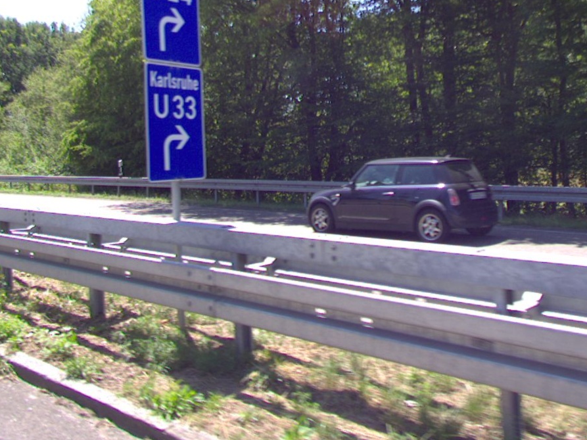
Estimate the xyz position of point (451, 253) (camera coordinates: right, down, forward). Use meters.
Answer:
(2.39, 0.50, 9.78)

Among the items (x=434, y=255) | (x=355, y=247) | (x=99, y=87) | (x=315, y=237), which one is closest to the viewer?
(x=434, y=255)

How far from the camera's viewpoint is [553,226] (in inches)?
362

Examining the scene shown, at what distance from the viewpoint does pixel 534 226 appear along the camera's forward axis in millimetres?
9252

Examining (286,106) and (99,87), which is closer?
(286,106)

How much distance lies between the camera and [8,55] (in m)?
81.1

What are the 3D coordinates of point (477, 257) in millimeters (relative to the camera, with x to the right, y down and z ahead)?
(2661, 521, 9338)

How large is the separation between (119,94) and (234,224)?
1706 centimetres

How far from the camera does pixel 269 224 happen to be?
1527cm

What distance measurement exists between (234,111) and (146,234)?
1405 cm

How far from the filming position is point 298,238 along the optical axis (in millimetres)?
12201

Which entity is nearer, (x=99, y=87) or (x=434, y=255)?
(x=434, y=255)

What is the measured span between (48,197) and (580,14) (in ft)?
73.2

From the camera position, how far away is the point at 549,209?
29.7ft

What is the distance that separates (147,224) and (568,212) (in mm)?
9817

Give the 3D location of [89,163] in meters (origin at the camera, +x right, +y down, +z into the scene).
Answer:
(-9.19, -2.56, 30.49)

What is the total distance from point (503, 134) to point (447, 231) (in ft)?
27.1

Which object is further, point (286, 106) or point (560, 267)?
point (286, 106)

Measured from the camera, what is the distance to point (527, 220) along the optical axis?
30.8 feet

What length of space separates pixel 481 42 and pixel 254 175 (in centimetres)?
1122

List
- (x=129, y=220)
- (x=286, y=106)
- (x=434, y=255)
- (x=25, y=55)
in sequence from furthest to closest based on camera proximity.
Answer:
(x=25, y=55) → (x=286, y=106) → (x=129, y=220) → (x=434, y=255)

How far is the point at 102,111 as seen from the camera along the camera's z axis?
3353 cm

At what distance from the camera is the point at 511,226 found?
9.50m
